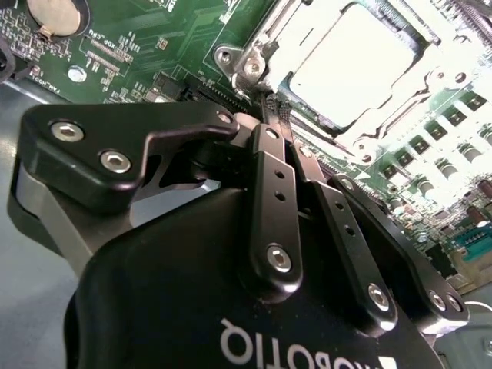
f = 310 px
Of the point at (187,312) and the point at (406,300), the point at (187,312) is higher.
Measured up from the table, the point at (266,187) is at 6.5 centimeters.
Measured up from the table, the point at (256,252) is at 9.1 centimeters.
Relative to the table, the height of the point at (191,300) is 10.3 centimeters.
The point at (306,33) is 0.0 centimeters above the table.
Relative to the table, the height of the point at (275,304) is 9.9 centimeters.
